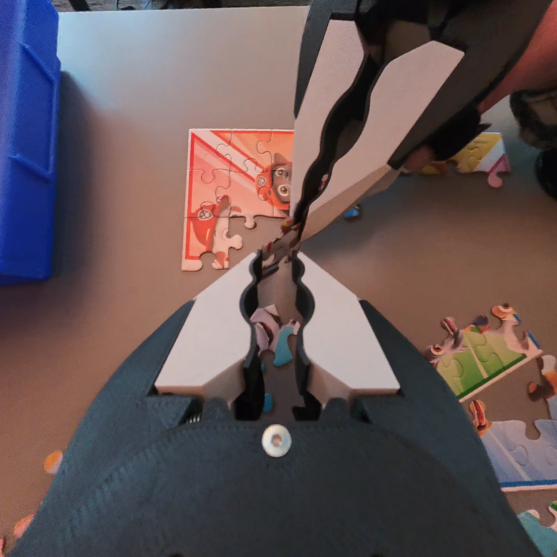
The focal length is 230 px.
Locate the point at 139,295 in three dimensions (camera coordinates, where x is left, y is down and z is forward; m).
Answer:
(0.095, 0.012, 0.160)

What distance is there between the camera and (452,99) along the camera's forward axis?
87mm

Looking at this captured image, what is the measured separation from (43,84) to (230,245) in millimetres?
156

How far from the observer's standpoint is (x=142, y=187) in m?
0.18

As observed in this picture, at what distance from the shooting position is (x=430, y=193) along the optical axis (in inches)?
7.37

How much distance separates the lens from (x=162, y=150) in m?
0.18

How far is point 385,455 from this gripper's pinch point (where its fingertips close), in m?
0.12

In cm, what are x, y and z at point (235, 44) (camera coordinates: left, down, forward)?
(3.9, -20.9, 20.9)

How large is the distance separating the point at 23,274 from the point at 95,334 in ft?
0.17

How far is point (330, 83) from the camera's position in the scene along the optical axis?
0.367 ft

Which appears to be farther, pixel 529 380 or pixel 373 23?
pixel 529 380

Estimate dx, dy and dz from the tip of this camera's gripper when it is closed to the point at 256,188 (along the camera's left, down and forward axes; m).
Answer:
(0.017, -0.054, 0.029)

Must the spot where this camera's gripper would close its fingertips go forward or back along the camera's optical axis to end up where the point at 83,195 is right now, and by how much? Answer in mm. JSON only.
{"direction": "forward", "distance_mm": 21}

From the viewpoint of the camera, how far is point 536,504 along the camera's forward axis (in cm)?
14.4

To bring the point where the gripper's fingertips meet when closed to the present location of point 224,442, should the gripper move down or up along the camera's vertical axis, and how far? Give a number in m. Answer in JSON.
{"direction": "down", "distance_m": 0.050}

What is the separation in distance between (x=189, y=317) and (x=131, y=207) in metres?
0.13

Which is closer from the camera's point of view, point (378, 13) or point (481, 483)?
point (481, 483)

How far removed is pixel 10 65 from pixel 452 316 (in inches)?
12.37

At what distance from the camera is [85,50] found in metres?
0.20

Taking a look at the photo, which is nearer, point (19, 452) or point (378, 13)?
point (378, 13)

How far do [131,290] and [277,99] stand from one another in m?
0.19

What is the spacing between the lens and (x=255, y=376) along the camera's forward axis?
0.08m

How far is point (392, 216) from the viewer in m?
0.18

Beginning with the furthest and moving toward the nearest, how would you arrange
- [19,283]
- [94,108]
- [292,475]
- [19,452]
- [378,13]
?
[94,108], [19,283], [19,452], [378,13], [292,475]

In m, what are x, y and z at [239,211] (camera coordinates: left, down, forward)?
(0.030, -0.050, 0.176)

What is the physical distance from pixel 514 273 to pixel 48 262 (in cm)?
33.2

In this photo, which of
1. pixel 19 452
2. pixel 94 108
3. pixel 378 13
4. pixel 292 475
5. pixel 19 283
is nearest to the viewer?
pixel 292 475
